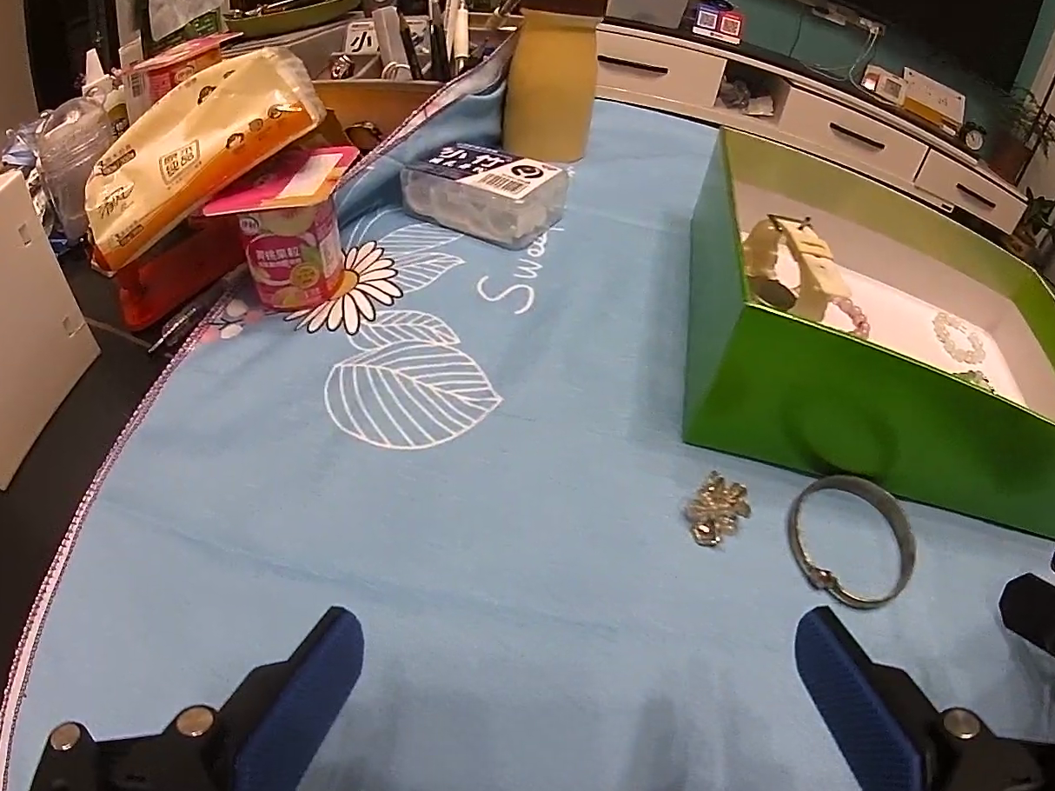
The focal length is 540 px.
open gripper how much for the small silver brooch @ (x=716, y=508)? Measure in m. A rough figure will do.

0.02 m.

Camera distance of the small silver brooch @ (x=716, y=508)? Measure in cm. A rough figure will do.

18 cm.

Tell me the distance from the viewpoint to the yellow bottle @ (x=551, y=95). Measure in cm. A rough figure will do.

32 cm.

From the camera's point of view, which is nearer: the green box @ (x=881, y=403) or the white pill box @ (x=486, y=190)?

The green box.

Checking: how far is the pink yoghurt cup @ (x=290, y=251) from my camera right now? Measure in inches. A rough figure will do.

8 in.

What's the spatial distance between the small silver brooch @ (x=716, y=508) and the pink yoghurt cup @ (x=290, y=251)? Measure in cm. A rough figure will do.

21 cm.

